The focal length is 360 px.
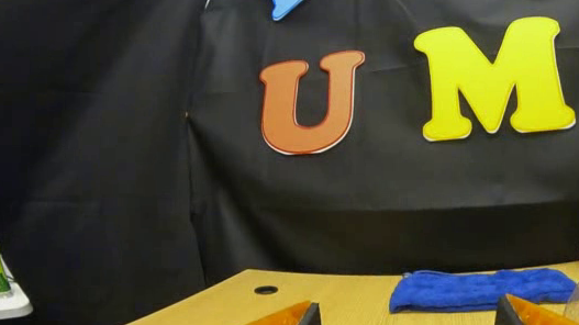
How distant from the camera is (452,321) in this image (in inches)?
17.38

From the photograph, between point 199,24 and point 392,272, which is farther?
point 199,24

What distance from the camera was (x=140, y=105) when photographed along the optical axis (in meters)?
0.942

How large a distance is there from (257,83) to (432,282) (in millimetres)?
732

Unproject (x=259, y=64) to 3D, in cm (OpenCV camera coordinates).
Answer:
(-10.0, -31.7, 99.0)

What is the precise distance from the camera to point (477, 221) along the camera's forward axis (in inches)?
24.15

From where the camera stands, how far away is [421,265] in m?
0.683

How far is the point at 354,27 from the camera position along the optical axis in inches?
33.35

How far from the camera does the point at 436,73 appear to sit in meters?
0.693

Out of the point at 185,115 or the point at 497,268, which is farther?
the point at 185,115

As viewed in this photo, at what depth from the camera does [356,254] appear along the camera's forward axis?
76.5 centimetres

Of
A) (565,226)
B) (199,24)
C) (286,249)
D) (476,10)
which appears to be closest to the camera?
(565,226)

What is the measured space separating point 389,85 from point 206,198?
623mm

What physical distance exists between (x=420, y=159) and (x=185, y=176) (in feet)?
2.202

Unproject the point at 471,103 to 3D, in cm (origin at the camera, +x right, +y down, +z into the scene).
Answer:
(36.9, -14.2, 64.2)

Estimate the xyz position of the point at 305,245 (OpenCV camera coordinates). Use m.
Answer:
(0.032, 0.227, 0.839)

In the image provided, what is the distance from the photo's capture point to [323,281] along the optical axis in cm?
73.3

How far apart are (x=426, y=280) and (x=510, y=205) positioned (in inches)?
9.30

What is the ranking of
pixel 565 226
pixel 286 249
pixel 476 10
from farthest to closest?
pixel 286 249, pixel 476 10, pixel 565 226

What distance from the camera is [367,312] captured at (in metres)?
0.535

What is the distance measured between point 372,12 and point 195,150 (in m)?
0.663

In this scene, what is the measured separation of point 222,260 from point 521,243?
2.593 feet
